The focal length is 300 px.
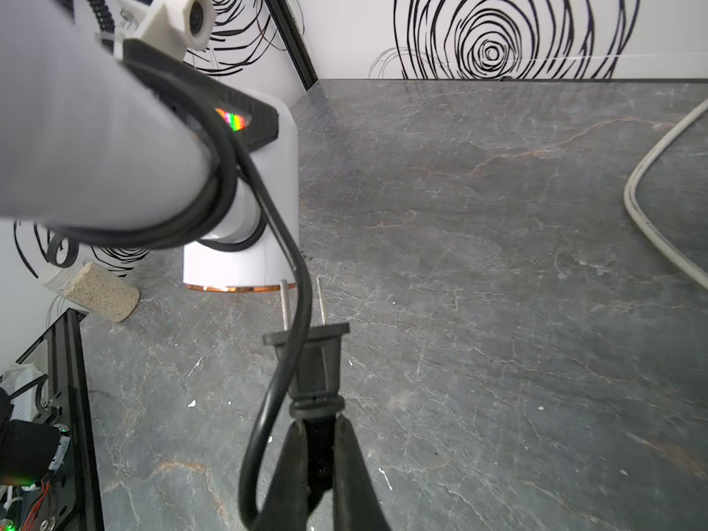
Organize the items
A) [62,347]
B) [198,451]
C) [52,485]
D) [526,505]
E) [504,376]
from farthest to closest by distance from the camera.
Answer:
[62,347], [52,485], [198,451], [504,376], [526,505]

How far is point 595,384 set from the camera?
0.753 feet

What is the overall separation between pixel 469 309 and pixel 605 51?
1.154 ft

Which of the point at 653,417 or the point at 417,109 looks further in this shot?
the point at 417,109

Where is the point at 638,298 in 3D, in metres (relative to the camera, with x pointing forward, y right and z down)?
(0.249, 0.209, 0.023)

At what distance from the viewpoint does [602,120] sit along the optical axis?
0.348 metres

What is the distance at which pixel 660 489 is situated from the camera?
19.5 cm

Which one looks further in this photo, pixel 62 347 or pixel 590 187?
pixel 62 347

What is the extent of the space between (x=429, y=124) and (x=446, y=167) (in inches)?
3.77

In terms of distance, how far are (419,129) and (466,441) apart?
1.247 ft

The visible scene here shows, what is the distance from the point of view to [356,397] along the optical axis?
0.276 meters

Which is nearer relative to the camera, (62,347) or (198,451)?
(198,451)

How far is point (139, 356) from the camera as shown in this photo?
40.8cm

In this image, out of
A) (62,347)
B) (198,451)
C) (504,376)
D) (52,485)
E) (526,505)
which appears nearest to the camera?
(526,505)

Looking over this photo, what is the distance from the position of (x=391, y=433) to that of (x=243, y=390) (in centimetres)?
16.7

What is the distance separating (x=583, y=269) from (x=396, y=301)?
15.6cm

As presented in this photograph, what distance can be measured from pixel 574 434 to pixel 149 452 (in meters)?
0.403

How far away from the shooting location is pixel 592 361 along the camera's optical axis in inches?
9.34

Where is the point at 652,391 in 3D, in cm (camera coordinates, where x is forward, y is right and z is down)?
(21.9, 19.1, 7.6)

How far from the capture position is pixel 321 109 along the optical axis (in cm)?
60.7

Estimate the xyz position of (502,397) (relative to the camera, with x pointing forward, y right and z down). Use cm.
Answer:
(24.2, 11.1, 9.3)

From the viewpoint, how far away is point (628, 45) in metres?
0.377

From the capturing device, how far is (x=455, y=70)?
0.517 m
